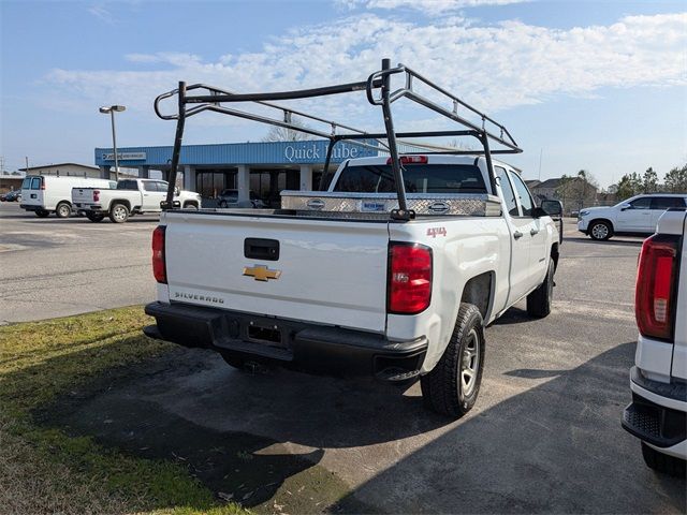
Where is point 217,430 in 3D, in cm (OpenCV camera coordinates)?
(-86, 118, 351)

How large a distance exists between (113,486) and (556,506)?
236 centimetres

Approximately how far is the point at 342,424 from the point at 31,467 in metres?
1.91

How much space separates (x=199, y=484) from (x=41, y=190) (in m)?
26.9

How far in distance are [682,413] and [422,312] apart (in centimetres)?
129

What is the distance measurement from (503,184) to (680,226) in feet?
10.2

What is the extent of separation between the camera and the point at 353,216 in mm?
4570

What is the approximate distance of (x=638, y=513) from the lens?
2652mm

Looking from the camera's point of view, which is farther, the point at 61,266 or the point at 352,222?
the point at 61,266

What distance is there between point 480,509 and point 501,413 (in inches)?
49.2

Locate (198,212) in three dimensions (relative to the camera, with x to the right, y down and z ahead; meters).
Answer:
(-1.02, -0.31, 3.62)

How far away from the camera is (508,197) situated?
17.3 ft

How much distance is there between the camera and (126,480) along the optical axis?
2.86m

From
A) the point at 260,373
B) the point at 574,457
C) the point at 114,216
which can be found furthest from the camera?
the point at 114,216

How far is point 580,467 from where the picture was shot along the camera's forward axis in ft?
10.2

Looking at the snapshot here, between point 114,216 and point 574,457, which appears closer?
point 574,457

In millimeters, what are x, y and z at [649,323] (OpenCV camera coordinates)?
(1437, 309, 2420)

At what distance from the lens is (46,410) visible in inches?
145

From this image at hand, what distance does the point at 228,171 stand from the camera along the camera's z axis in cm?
4859

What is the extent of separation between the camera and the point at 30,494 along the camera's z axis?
106 inches

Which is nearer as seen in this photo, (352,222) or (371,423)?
(352,222)

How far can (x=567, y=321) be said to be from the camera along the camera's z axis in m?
6.71

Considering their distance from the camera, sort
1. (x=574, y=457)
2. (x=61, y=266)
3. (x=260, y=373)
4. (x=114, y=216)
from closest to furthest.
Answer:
(x=574, y=457)
(x=260, y=373)
(x=61, y=266)
(x=114, y=216)
